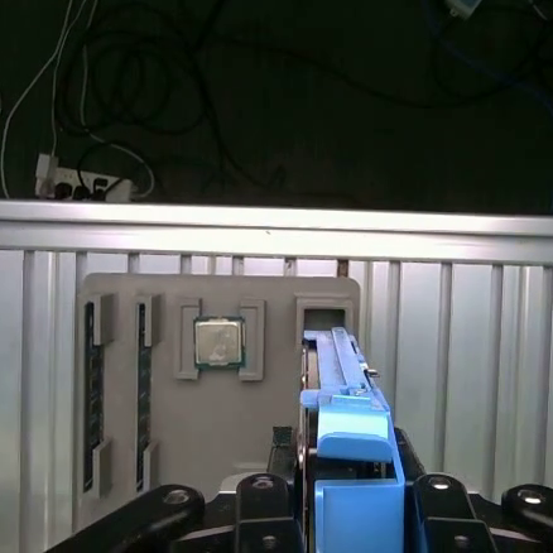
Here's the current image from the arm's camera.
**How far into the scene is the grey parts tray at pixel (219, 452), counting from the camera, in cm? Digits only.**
37.5

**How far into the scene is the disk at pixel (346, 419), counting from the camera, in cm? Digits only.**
13.2

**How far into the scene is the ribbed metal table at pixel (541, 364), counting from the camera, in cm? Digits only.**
38.5

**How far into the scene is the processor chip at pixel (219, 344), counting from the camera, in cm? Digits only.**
36.0

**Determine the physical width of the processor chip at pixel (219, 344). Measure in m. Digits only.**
0.037

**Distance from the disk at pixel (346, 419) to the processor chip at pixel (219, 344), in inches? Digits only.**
9.5

